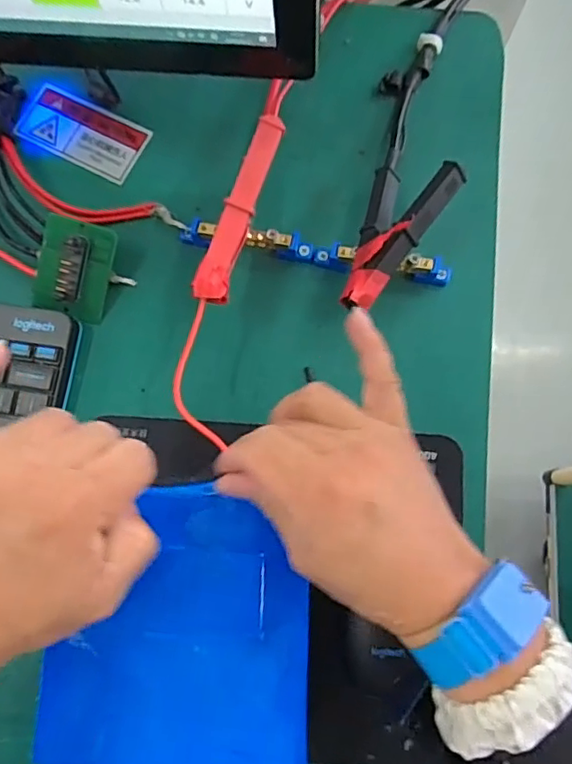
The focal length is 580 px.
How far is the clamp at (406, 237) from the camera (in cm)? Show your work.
Edge pixels: (454, 162), (344, 306)
Physical size ≈ 12.5 cm
Size in pixels = √((454 - 344)² + (306 - 162)²) = 181 px
Depth = focal length × physical size / size in pixels = 580 × 12.5 / 181 = 40.1 cm
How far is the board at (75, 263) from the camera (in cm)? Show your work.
Edge pixels: (96, 225), (74, 318)
Physical size ≈ 6.7 cm
Size in pixels = √((96 - 74)² + (318 - 225)²) = 96 px
Depth = focal length × physical size / size in pixels = 580 × 6.7 / 96 = 40.5 cm
